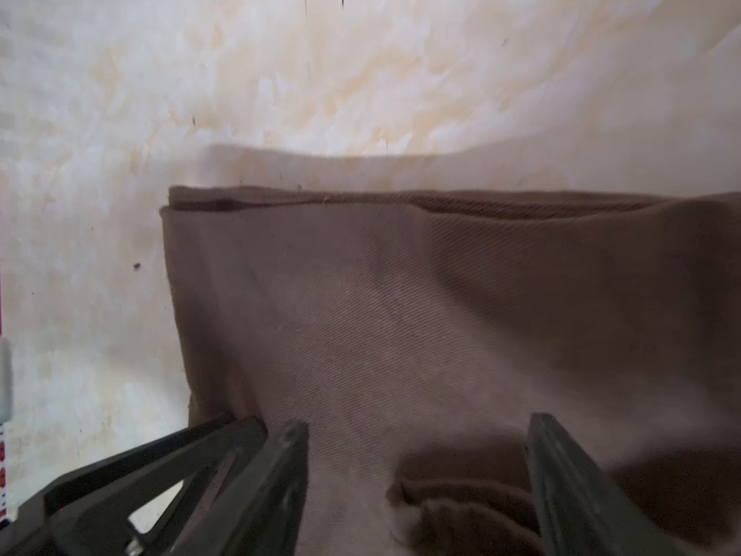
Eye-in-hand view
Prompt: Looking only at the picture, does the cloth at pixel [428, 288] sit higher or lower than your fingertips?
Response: higher

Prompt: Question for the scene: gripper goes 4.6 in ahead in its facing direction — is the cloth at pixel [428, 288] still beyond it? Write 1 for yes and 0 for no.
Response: 0

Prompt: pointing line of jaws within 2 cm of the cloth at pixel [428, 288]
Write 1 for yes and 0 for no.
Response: 1

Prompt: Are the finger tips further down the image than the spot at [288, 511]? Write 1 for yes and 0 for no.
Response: 0

